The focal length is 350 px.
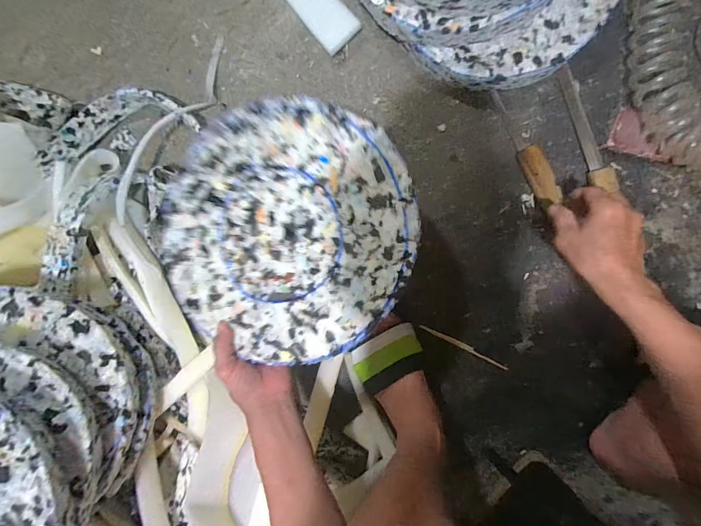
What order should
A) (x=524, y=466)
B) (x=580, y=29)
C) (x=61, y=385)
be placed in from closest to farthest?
(x=61, y=385)
(x=580, y=29)
(x=524, y=466)

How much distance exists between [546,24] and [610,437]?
1.834 ft

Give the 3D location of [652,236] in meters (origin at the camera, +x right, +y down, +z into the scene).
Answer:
(0.439, -0.039, 0.513)

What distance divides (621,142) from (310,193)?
1.439 feet

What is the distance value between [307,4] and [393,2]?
153 mm

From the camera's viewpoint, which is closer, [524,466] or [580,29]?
[580,29]

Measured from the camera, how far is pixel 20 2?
0.593 meters

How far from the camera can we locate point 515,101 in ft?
1.679

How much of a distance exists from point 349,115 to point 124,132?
1.355 feet

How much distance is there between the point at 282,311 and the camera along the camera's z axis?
0.411 metres

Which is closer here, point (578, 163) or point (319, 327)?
point (319, 327)

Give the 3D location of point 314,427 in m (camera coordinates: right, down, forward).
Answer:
(-0.051, 0.237, 0.509)

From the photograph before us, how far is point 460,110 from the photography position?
52.2cm

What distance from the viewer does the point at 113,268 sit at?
21.30 inches

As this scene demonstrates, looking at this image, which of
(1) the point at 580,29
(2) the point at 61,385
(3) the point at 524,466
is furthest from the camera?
(3) the point at 524,466

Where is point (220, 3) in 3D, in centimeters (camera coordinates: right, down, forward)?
(-20.4, -40.5, 55.2)

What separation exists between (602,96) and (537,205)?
0.173 m

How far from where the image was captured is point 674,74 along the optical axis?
1.543ft

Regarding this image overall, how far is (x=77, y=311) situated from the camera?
446 mm

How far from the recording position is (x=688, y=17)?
0.483 m

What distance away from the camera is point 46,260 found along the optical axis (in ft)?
1.602

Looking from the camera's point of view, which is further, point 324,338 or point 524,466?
point 524,466

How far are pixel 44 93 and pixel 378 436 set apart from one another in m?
0.765
